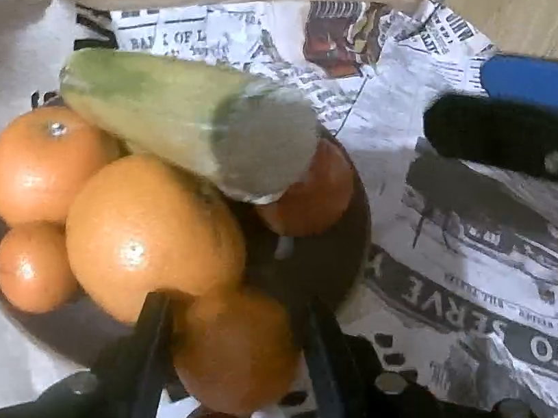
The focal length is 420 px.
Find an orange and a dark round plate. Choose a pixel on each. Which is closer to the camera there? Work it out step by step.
Orange: pixel (149, 226), depth ≈ 12.6 cm
Dark round plate: pixel (324, 266), depth ≈ 18.9 cm
Compare the depths: 12.6 < 18.9
Closer: orange
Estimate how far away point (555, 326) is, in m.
0.182
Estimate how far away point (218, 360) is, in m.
0.097
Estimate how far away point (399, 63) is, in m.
0.374
